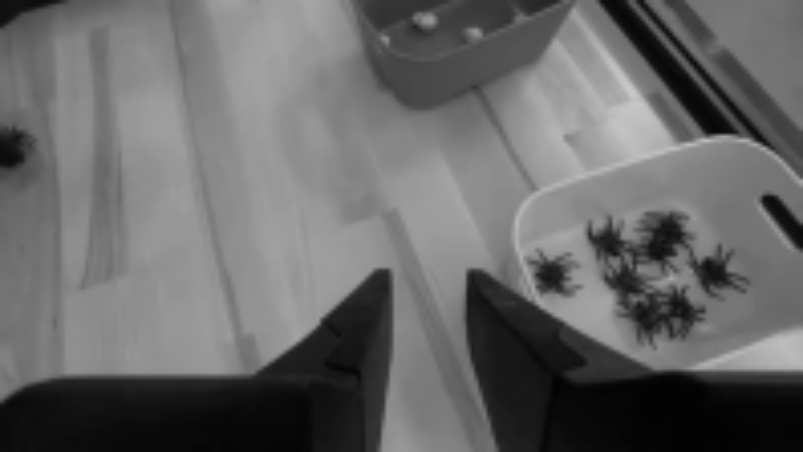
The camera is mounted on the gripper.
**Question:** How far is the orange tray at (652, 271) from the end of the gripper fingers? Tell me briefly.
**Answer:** Estimated at 19.8 centimetres.

